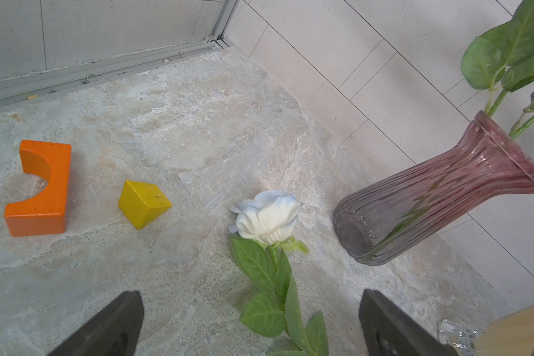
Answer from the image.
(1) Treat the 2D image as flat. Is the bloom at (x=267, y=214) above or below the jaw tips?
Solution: above
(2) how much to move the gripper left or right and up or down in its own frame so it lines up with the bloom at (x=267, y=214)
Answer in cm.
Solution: right by 1.5 / down by 6.8
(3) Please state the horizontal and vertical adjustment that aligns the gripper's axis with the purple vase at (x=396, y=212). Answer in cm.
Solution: right by 18.3 / down by 10.0
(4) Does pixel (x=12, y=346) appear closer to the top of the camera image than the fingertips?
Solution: no
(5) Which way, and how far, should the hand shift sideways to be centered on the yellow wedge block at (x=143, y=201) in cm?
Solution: left by 8.5
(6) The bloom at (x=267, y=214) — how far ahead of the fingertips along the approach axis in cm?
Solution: 13.4
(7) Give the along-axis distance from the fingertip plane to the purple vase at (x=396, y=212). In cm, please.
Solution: 18.0
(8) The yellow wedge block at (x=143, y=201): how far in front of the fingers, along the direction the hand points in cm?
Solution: 8.8
